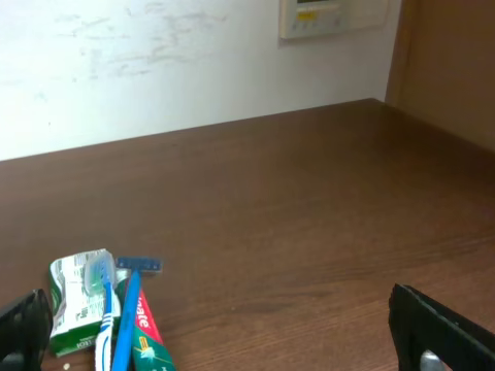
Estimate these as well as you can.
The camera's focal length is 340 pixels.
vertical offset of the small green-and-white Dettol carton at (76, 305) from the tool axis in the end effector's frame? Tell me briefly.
Move the gripper 12.9 cm down.
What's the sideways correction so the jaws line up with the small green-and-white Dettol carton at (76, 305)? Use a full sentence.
The TCP must translate sideways to align with the small green-and-white Dettol carton at (76, 305), by 10.9 cm to the left.
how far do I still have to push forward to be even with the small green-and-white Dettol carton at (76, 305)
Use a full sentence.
Moving straight along its axis, the tool tip reaches the level of the small green-and-white Dettol carton at (76, 305) after 13.1 cm.
